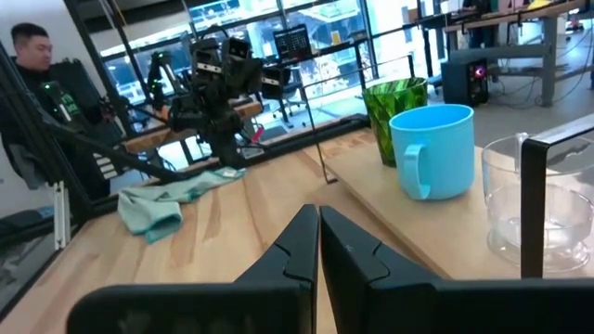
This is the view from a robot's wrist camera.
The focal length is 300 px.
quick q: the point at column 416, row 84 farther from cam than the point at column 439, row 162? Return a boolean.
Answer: True
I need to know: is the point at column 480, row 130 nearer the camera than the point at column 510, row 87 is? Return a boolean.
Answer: True
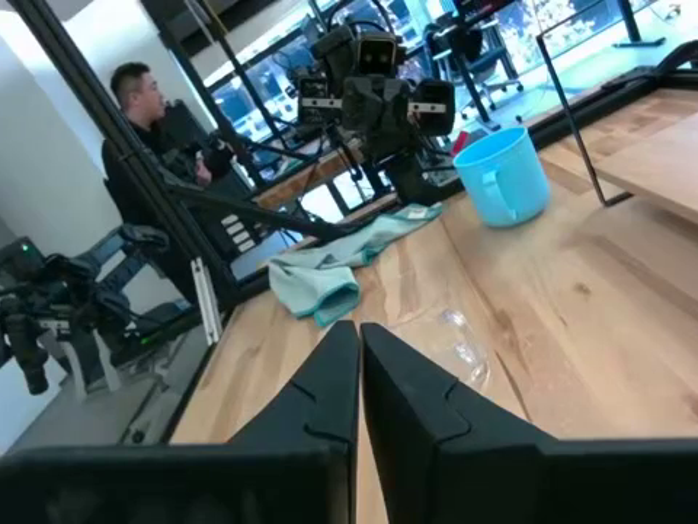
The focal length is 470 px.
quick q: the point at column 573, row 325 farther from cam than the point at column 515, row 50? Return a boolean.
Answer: False
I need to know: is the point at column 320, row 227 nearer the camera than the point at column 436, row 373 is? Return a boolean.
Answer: False
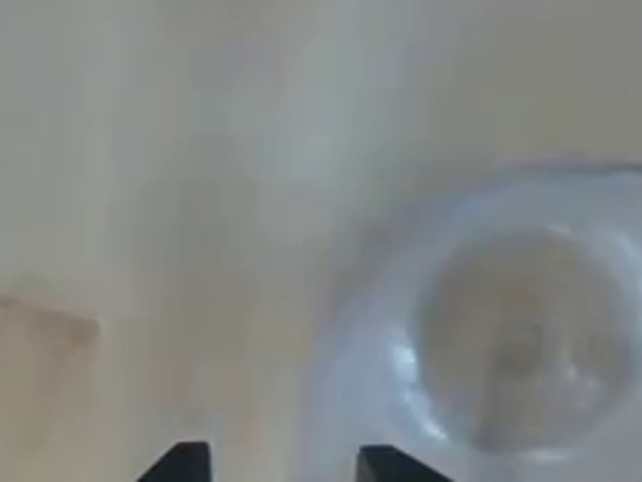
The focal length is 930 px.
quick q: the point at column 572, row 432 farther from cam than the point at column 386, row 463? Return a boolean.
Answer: True
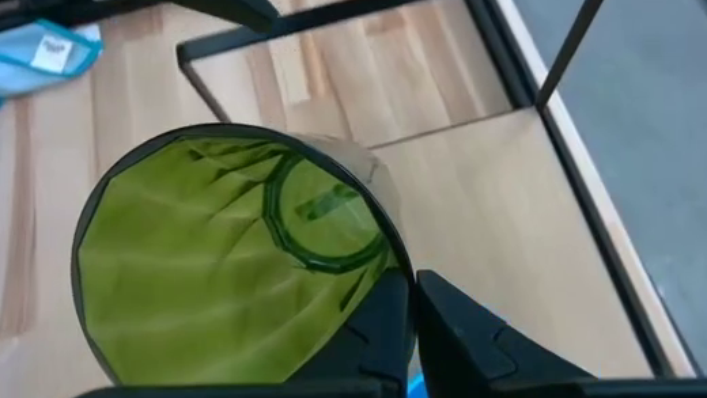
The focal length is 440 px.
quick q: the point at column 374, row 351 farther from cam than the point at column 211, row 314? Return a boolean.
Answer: False
